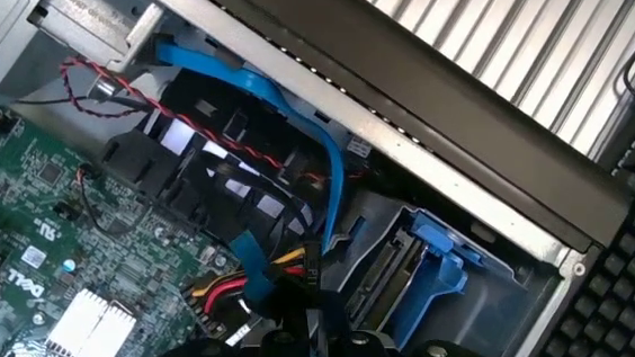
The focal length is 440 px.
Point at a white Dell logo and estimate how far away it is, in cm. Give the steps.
Pixel: (18, 278)
Endpoints: (9, 274), (42, 293)
Size in the image = sqrt((42 - 9)^2 + (293 - 274)^2) = 38 px
Real size ≈ 2.6 cm
Distance from the camera = focal length * real size / size in the image = 440 * 2.6 / 38 = 30.1 cm
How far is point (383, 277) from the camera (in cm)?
18.8
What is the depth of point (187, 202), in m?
0.240
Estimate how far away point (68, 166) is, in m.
0.307
